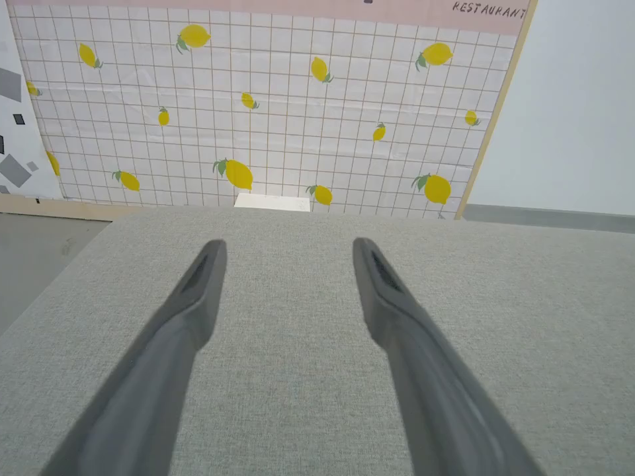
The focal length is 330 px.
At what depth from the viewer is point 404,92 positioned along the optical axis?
0.816 m

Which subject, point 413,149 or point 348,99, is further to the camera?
point 413,149

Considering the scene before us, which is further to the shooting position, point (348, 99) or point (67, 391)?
point (348, 99)

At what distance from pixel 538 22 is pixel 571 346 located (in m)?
0.981

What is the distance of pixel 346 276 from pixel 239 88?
0.644 metres

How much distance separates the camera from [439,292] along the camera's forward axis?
1.085ft

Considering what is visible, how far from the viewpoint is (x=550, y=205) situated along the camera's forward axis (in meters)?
1.216

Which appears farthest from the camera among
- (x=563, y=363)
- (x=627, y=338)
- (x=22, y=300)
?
(x=22, y=300)

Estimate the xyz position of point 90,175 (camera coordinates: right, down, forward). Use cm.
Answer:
(-66.7, -18.4, 87.1)

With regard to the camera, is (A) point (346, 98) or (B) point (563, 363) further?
(A) point (346, 98)

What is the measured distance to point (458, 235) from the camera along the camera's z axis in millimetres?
440

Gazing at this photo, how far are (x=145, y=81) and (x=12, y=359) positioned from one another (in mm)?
742

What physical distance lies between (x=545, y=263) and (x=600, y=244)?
138mm

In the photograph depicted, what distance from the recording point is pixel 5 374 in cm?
21.4

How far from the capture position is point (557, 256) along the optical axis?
1.387 ft

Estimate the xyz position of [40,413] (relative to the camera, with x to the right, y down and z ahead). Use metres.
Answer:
(-0.182, 0.118, 0.192)

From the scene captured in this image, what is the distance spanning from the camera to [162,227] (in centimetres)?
39.1

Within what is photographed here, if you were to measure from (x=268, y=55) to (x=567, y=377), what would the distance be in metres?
0.782

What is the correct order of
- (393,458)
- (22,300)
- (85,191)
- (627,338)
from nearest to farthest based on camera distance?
(393,458)
(627,338)
(22,300)
(85,191)

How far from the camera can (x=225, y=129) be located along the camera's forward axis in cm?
83.2

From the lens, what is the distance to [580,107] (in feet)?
3.398

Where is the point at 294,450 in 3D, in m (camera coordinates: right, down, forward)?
(-0.014, 0.128, 0.198)

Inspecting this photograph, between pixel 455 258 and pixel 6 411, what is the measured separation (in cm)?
42.4
